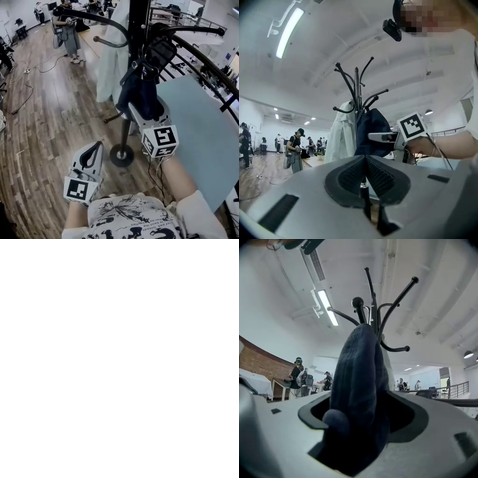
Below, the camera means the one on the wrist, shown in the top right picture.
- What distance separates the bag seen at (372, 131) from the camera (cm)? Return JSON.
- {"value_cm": 27.4}
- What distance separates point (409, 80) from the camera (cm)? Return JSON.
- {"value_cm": 262.6}
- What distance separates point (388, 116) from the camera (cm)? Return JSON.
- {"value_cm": 610.2}
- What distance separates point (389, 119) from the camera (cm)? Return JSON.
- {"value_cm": 637.0}
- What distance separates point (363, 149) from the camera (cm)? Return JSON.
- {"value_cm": 25.1}
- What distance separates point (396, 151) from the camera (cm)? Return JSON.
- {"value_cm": 20.1}
